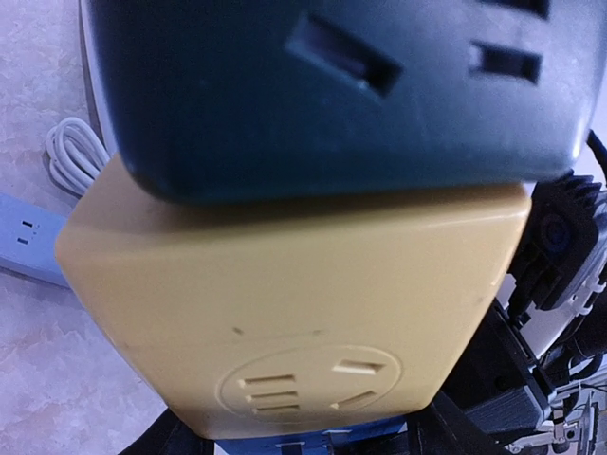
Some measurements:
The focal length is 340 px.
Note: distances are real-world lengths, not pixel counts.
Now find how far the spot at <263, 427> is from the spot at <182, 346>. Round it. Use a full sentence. A straight line from the spot at <182, 346> to the spot at <263, 427> would be 0.04 m long.
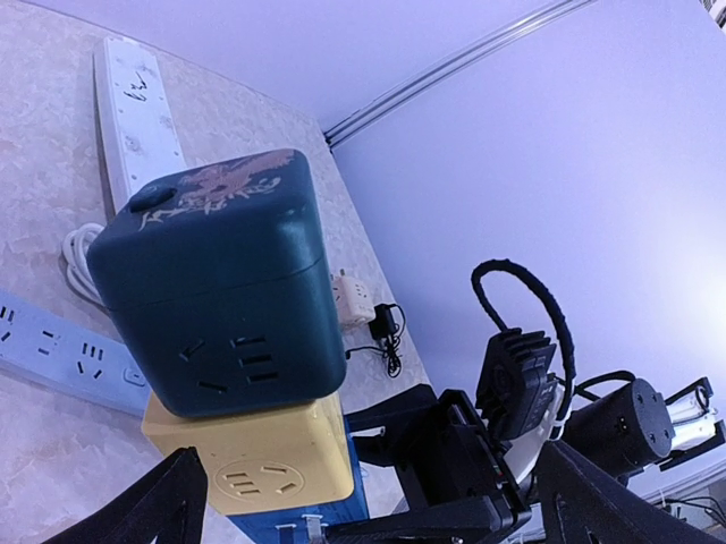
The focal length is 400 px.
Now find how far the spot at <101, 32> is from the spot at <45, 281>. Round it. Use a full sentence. A straight line from the spot at <45, 281> to the spot at <101, 32> would be 0.35 m long.
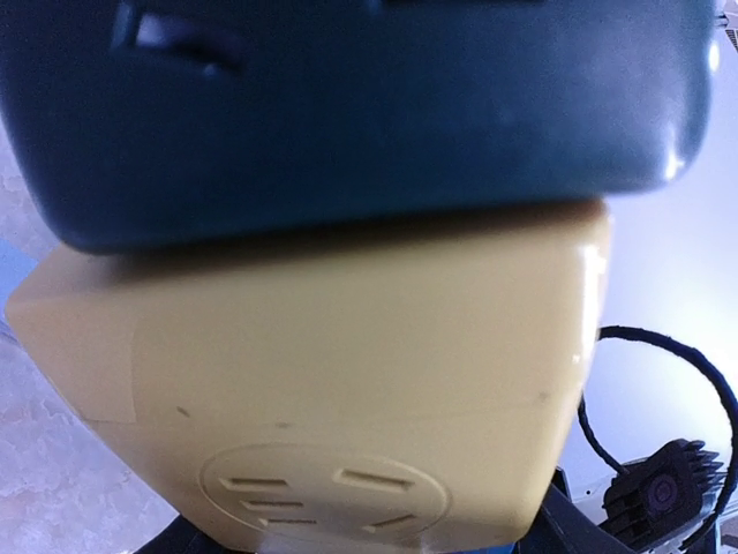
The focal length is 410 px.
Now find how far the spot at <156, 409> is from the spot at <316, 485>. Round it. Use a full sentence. A straight line from the spot at <316, 485> to the spot at <156, 409> would be 0.02 m long.
